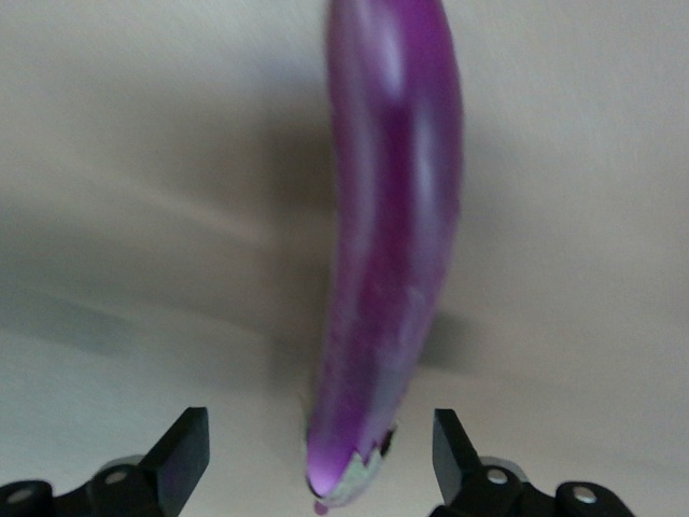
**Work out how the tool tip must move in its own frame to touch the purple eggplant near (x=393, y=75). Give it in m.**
0.023 m to the right, then 0.118 m up, then 0.038 m back

